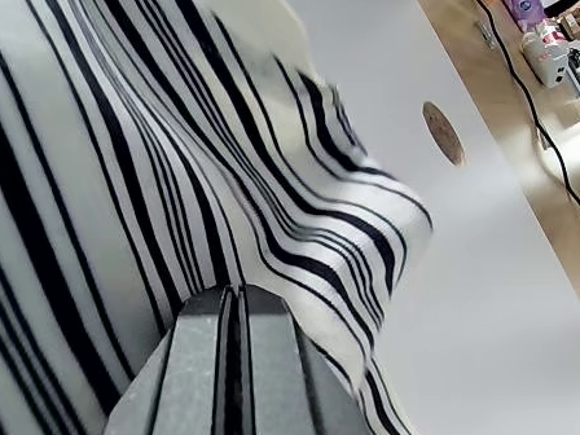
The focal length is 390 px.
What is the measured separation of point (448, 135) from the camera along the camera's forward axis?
31.0cm

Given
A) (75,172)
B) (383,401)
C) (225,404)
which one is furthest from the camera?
(383,401)

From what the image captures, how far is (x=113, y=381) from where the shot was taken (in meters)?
0.075

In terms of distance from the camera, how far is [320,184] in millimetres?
154

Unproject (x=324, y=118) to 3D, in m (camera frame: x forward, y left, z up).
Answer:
(0.168, -0.013, 0.039)

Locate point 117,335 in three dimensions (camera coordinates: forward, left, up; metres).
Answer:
(0.080, 0.038, -0.026)

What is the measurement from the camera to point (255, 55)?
0.157 meters

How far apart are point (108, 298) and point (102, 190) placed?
0.027 m

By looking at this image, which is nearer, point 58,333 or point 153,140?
point 58,333

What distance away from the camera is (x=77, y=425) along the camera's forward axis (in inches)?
2.68

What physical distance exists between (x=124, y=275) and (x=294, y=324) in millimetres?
42

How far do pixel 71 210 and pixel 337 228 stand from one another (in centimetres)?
8.9

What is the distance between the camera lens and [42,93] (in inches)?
3.53

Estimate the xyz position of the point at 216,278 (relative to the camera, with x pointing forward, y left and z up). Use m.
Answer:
(0.103, 0.020, -0.016)

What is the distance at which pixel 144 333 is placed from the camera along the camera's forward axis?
0.084m

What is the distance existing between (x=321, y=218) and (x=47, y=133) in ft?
0.295

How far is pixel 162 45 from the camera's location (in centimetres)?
13.0

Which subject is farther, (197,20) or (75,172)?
(197,20)

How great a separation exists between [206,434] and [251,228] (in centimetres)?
7.5

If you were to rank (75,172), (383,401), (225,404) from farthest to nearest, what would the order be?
(383,401)
(75,172)
(225,404)

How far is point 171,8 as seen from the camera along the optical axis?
0.138 meters
